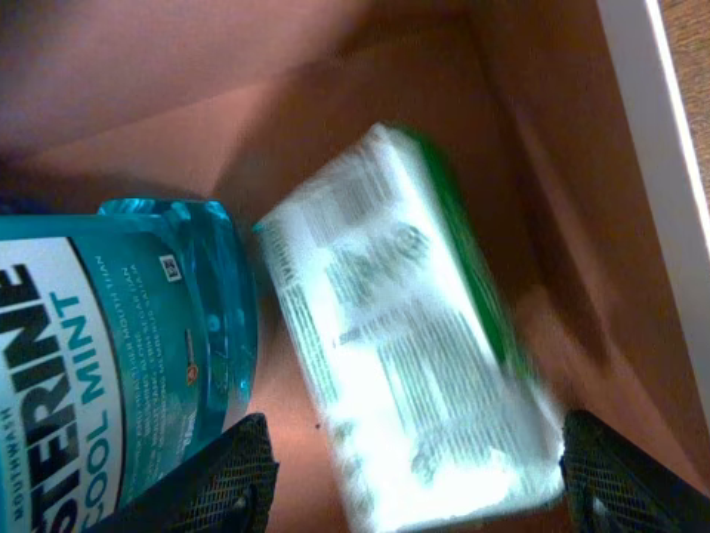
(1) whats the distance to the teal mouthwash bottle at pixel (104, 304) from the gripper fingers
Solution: roughly 60 mm
